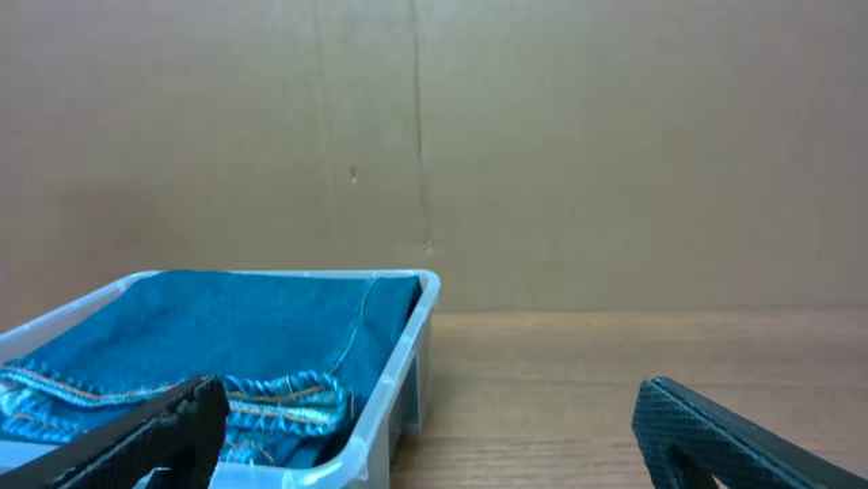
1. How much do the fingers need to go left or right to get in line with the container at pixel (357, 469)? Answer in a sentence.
Centering the tool tip on the container at pixel (357, 469) calls for a sideways translation of 1.5 inches left.
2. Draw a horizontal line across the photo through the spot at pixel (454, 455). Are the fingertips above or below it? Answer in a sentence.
In the photo, the fingertips are above the spot at pixel (454, 455).
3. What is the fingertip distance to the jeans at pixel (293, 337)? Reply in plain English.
Straight-line range from the fingertips to the jeans at pixel (293, 337): 12.4 inches.
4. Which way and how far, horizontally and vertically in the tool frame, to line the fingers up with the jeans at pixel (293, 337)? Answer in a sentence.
In the tool frame, pointing the fingers straight at the jeans at pixel (293, 337) calls for a shift of 4.8 inches left and 6.4 inches down.
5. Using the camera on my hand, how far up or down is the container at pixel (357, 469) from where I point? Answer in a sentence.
Looking through the wrist camera, the vertical separation between the gripper's forward line and the container at pixel (357, 469) is 5.1 inches down.
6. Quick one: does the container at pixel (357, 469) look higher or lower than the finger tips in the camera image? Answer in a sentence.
The container at pixel (357, 469) is lower in the camera image.
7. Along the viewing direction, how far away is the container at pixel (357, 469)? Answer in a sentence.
Seen from the camera, the container at pixel (357, 469) lies at a depth of 8.9 inches.
